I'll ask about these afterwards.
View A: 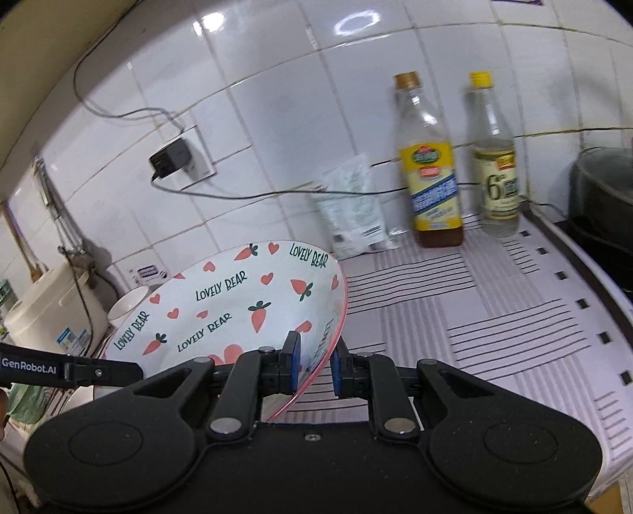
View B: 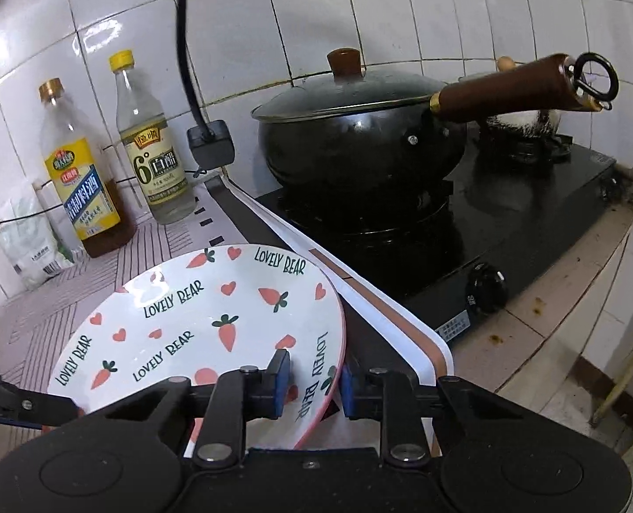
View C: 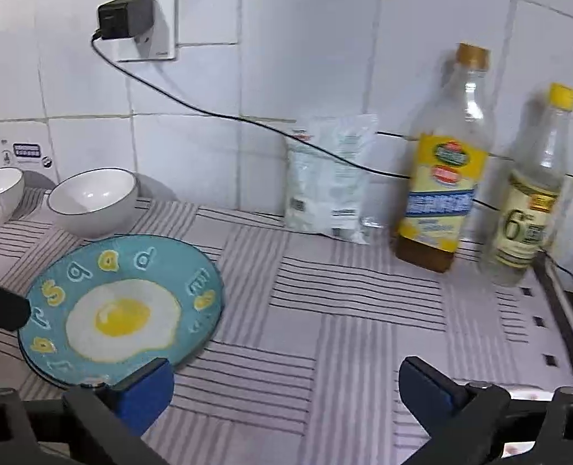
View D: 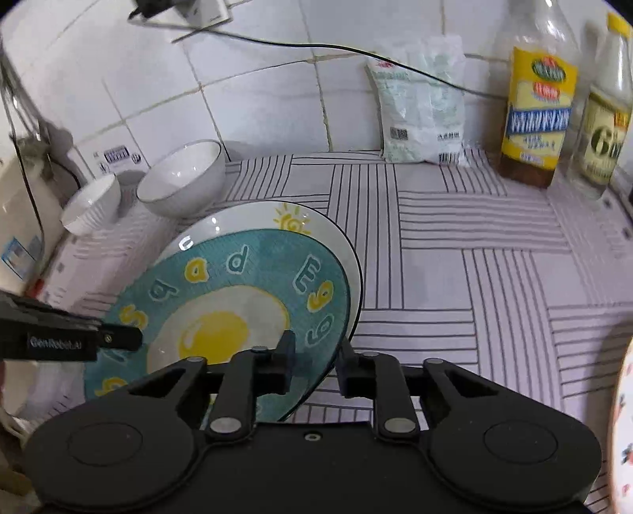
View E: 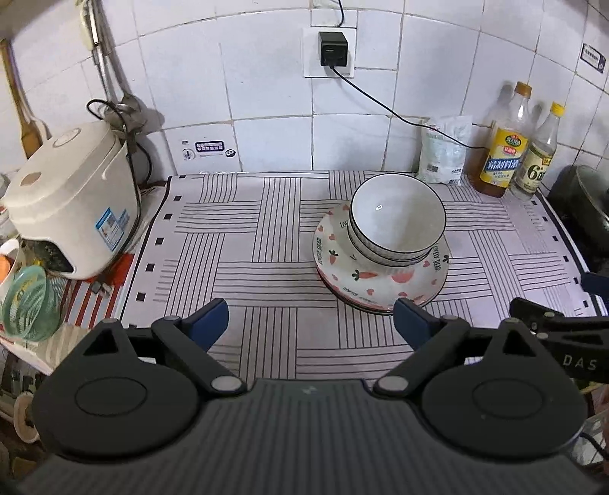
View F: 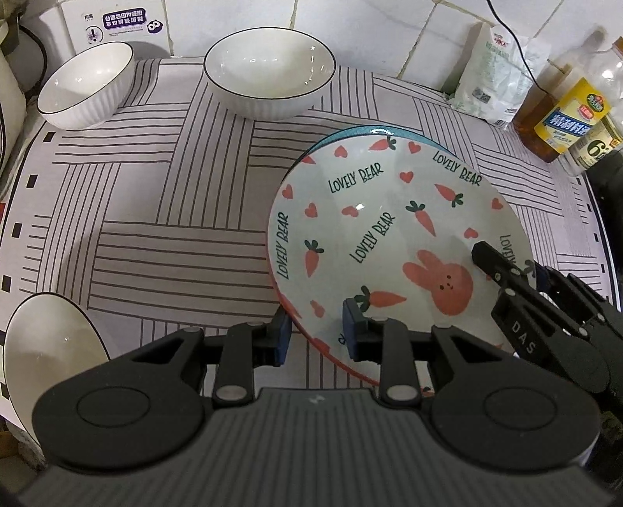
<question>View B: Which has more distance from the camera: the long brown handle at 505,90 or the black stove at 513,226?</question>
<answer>the black stove</answer>
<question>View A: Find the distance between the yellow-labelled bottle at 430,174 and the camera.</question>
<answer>35.9 cm</answer>
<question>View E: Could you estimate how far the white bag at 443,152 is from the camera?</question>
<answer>48.7 cm</answer>
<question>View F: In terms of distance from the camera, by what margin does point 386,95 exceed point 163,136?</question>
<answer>6.7 cm</answer>
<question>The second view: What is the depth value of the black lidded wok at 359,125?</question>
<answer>27.9 cm</answer>
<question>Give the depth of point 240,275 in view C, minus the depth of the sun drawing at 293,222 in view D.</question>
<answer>21.7 cm</answer>
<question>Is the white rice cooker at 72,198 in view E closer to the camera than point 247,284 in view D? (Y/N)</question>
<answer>N</answer>
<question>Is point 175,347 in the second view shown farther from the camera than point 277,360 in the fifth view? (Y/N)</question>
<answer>N</answer>
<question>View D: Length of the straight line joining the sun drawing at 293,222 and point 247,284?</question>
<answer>6.0 cm</answer>
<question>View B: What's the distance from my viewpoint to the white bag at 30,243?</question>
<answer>33.3 cm</answer>
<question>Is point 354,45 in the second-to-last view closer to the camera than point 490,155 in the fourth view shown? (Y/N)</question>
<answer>N</answer>
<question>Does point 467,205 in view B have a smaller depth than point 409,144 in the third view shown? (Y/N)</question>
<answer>Y</answer>
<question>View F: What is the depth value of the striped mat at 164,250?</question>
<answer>20.8 cm</answer>
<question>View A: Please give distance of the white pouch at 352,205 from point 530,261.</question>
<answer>27.4 cm</answer>
